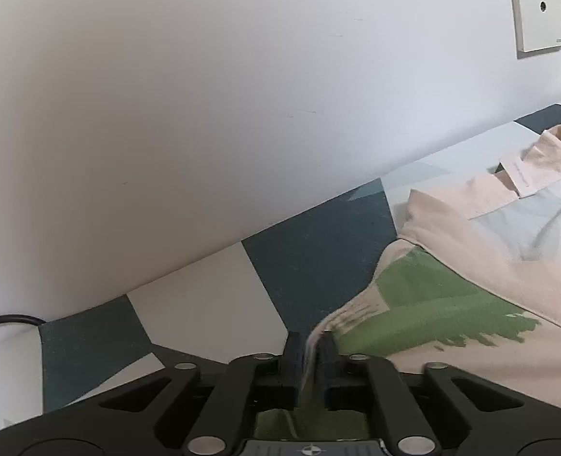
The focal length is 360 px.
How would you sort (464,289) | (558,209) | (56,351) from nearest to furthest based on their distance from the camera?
1. (464,289)
2. (558,209)
3. (56,351)

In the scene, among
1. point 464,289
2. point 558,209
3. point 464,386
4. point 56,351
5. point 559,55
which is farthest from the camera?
point 559,55

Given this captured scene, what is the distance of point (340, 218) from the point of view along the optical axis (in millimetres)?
241

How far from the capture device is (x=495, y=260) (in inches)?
6.37

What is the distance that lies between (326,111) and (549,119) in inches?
9.08

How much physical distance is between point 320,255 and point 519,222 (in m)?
0.126

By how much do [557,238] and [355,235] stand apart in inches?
4.99

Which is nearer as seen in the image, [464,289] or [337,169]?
[464,289]

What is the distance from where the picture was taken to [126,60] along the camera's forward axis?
0.179 m

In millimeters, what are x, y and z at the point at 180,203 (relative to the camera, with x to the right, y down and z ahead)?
(-68, -17, 236)

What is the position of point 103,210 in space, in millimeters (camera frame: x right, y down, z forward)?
(-119, -13, 219)

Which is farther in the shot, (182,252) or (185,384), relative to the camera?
(182,252)

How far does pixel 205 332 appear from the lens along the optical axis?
0.200m

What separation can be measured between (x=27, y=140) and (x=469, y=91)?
33.2 centimetres

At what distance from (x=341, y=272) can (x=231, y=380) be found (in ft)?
0.417

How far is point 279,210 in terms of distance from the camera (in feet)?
0.854

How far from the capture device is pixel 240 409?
70 mm

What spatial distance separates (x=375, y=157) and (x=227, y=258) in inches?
5.25

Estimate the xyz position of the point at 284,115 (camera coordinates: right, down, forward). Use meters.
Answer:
(0.002, -0.074, 0.228)

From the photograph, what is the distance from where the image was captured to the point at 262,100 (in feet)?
0.716

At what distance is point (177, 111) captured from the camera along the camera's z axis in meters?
0.205

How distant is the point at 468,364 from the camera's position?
121 millimetres
